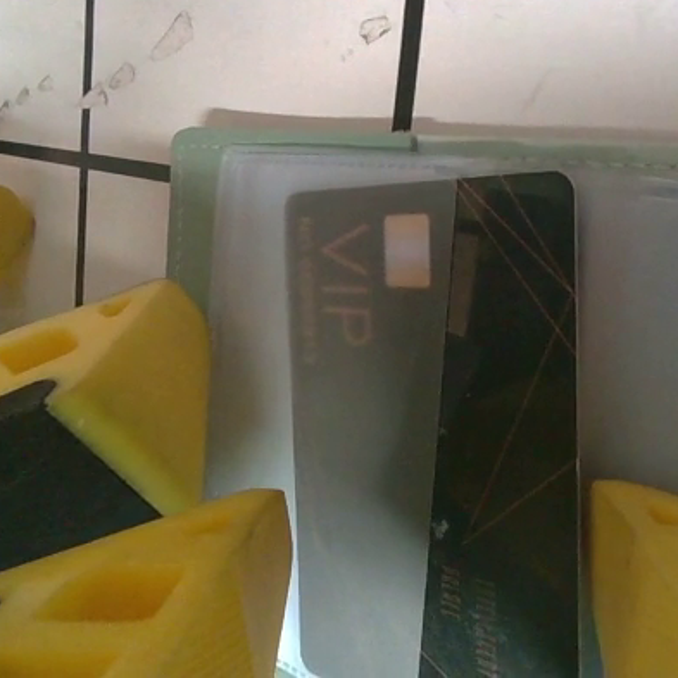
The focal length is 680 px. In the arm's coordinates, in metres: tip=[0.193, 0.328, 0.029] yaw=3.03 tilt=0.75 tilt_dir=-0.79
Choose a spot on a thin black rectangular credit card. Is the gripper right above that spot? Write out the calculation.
Thin black rectangular credit card: at (518, 402)
Going straight down, the gripper lands at: (474, 502)
Error right in the image ≈ 0.007 m
Error up in the image ≈ 0.016 m
Image right, in the arm's axes = (cos(yaw), sin(yaw)) = (cos(3.03), sin(3.03)) = (-0.994, 0.111)
Image up, in the arm's axes = (-sin(yaw), cos(yaw)) = (-0.111, -0.994)
Move = error right · image right + error up · image up = 0.007 · (-0.994, 0.111) + 0.016 · (-0.111, -0.994) = (-0.009, -0.015) m
New position = tip + move = (0.193, 0.328) + (-0.009, -0.015) = (0.184, 0.313) m
Length of the move = √((-0.009)² + (-0.015)²) = 0.017 m
Lined up (within 0.02 m)? 0.017 < 0.02, so yes
